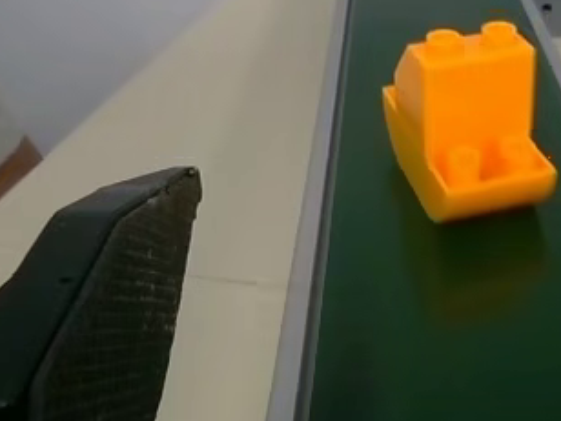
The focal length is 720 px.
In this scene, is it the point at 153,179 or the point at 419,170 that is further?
the point at 419,170

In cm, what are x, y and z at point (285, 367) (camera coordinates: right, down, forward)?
(0.1, 3.3, 15.7)

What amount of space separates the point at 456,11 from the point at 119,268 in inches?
10.49

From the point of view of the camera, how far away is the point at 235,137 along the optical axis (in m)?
0.403

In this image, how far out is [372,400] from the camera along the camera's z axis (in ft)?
0.478

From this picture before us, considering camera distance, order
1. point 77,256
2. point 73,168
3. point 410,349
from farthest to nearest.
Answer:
1. point 73,168
2. point 410,349
3. point 77,256

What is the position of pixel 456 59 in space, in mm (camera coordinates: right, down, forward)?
(44, -38, 175)

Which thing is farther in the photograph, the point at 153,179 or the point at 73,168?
the point at 73,168

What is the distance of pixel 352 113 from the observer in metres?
0.236

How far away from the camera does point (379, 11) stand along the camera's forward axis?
317 millimetres

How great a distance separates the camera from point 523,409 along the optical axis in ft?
0.453

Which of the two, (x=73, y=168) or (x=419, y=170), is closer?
(x=419, y=170)

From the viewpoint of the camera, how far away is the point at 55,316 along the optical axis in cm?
6.7

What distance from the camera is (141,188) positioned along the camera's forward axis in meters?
0.092

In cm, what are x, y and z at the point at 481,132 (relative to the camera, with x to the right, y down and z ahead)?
(5.2, -2.0, 18.1)

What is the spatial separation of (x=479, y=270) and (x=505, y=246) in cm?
1.1

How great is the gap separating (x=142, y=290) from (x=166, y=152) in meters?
0.325

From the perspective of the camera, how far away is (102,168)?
15.75 inches

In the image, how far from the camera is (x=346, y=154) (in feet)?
0.711

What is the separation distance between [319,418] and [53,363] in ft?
0.291

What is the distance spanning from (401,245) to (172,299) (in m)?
0.096

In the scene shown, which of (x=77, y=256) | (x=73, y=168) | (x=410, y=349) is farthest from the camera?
(x=73, y=168)

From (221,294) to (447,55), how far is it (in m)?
0.149
